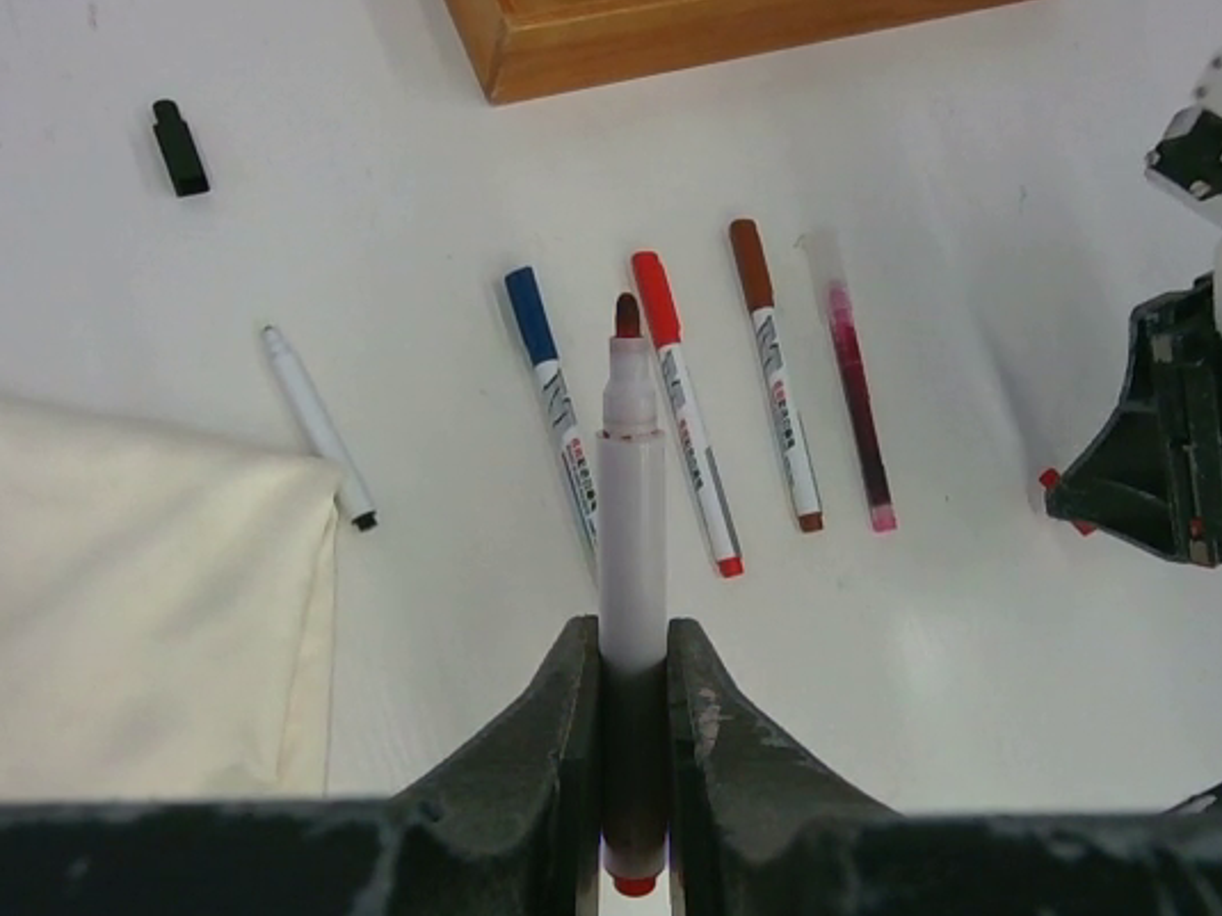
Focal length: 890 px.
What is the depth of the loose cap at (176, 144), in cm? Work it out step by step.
Real span ≈ 3.8 cm
Endpoints: (160, 99), (195, 196)
Span in pixels = √((195 − 160)² + (196 − 99)²) = 103 px
Distance = focal length × real span / span in pixels = 890 × 3.8 / 103 = 32.8 cm
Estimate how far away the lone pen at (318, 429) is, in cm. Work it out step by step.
Real span ≈ 8.5 cm
Endpoints: (265, 327), (371, 529)
Span in pixels = √((371 − 265)² + (529 − 327)²) = 228 px
Distance = focal length × real span / span in pixels = 890 × 8.5 / 228 = 33.2 cm
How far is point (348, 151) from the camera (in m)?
0.353
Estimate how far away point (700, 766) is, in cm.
8.6
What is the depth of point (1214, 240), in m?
0.494
